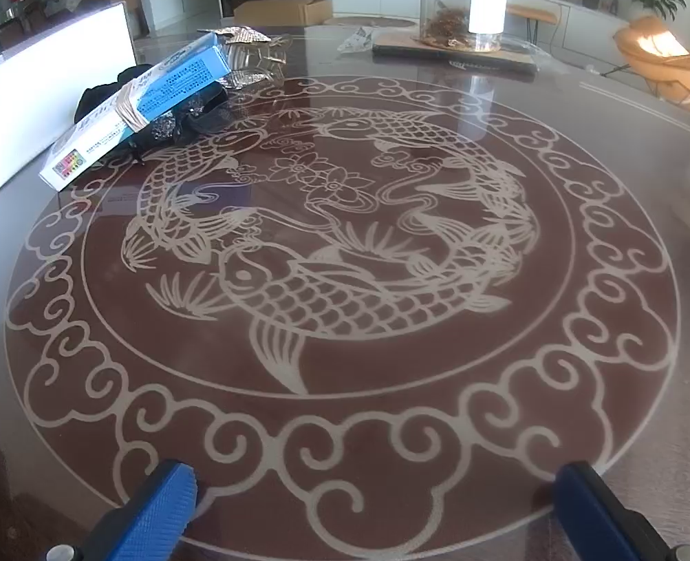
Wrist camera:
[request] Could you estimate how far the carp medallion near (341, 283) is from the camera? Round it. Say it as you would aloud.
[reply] Sixteen centimetres.
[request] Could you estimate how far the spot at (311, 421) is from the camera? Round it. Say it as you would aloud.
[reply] Twelve centimetres.
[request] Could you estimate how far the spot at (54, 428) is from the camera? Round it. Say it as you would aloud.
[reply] Twelve centimetres.
